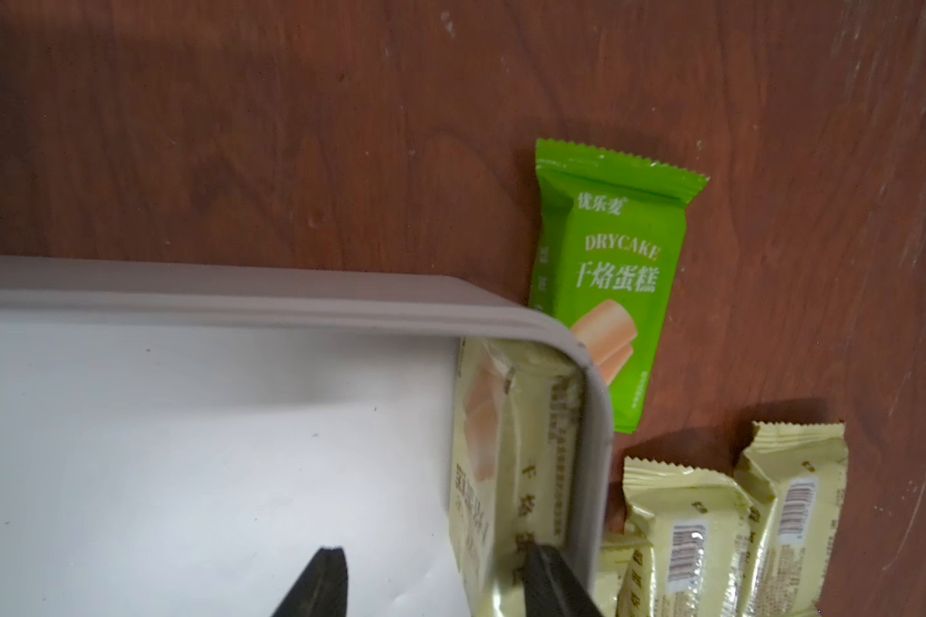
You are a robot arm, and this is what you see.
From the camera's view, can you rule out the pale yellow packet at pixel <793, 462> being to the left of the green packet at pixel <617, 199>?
yes

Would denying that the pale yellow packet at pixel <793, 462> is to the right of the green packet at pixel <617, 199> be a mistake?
yes

